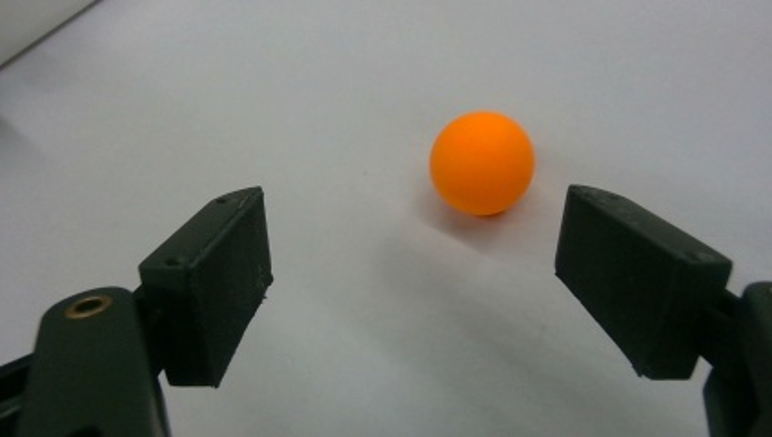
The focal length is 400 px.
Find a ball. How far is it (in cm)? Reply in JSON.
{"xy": [483, 162], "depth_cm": 14.5}
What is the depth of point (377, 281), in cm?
15.6
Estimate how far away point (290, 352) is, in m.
0.145
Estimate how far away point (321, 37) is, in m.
0.252
